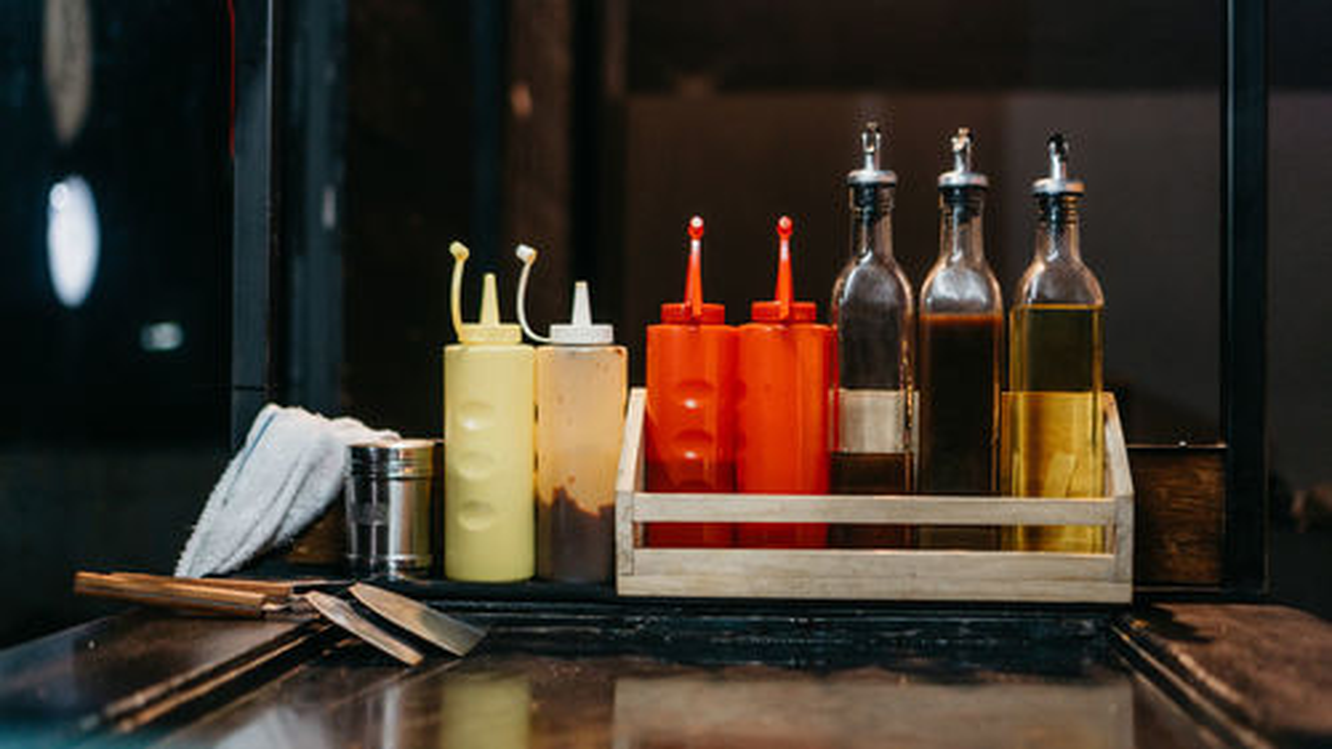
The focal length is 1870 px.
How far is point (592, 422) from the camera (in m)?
1.327
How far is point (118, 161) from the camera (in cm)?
166.9
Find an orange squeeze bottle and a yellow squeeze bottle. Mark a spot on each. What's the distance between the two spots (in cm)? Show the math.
Orange squeeze bottle: pixel (784, 406), depth ~ 131.5 cm
Yellow squeeze bottle: pixel (488, 443), depth ~ 133.9 cm
Difference in the image plane ~ 21.2 cm
Depth difference = 133.9 - 131.5 = 2.4 cm
Total distance = sqrt(difference in the image plane**2 + depth difference**2) = sqrt(21.2**2 + 2.4**2) = 21.3 cm
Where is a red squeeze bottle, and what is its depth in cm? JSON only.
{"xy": [691, 406], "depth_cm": 132.4}
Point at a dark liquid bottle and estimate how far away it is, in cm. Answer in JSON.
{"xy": [872, 358], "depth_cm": 133.8}
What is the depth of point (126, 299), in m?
1.689
